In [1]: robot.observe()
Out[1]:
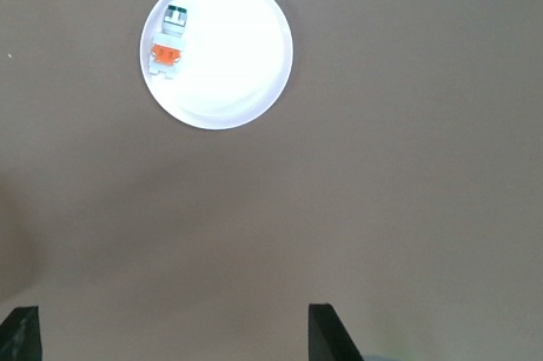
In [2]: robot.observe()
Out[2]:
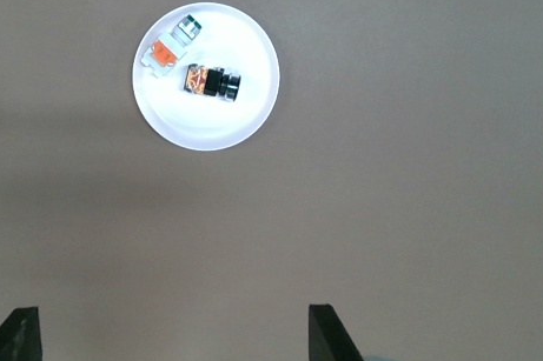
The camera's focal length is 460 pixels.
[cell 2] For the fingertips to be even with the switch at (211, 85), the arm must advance 40.9 centimetres.
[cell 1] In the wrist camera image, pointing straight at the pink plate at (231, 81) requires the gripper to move up.
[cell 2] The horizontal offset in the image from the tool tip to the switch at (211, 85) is 2.4 centimetres to the right.
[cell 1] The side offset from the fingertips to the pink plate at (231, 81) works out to 4.9 centimetres to the right.
